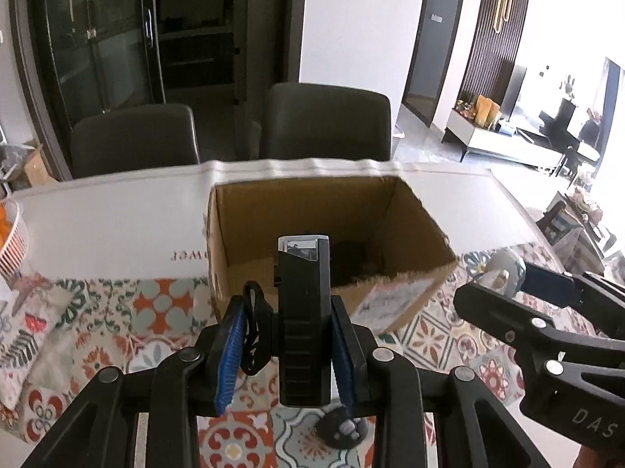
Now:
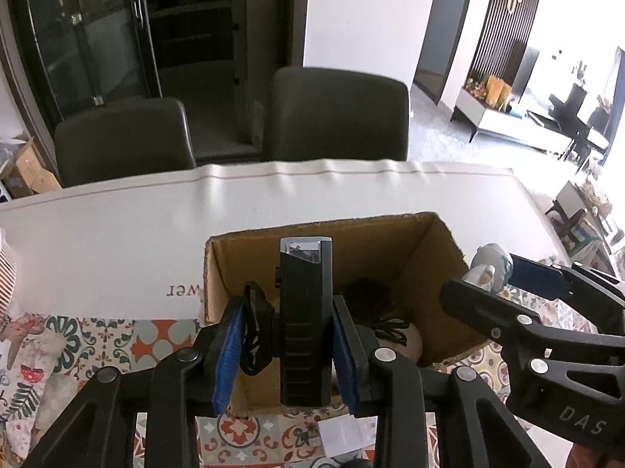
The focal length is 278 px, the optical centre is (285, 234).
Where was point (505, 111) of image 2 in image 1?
[494, 129]
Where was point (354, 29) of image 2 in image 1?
[345, 53]
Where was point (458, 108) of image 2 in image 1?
[448, 129]
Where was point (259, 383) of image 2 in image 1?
hidden
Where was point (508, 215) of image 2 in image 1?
[485, 206]
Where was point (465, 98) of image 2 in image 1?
[455, 119]
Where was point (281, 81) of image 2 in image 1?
[276, 94]
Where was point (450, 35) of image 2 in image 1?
[441, 59]
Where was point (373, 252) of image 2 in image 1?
[348, 210]
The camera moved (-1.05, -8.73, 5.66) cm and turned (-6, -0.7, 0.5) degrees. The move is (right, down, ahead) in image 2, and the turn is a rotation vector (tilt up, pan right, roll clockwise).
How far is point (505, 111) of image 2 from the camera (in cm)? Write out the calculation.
Match in image 1: (494, 129)
Lens distortion: too large to triangulate
Depth by eye ≈ 175.3 cm
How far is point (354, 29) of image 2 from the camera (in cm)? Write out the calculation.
Match in image 1: (345, 53)
Lens distortion: too large to triangulate
Depth by eye ≈ 97.1 cm
